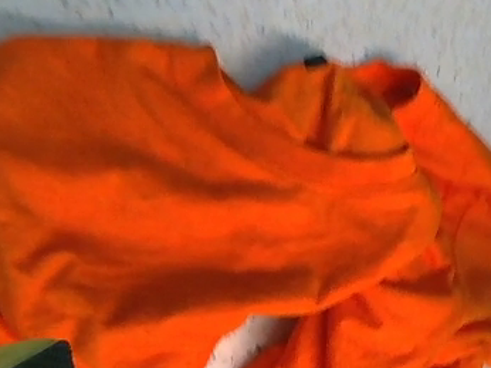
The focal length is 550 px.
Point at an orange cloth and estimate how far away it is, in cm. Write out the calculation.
Location: (139, 206)
Opposite edges: (1, 45), (216, 340)
Span in pixels = √((216 − 1)² + (340 − 45)²) = 365 px
Physical span ≈ 15.5 cm
Depth = focal length × physical span / span in pixels = 550 × 15.5 / 365 = 23.4 cm
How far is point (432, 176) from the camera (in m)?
0.37
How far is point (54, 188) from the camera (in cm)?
22.5
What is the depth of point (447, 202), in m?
0.38
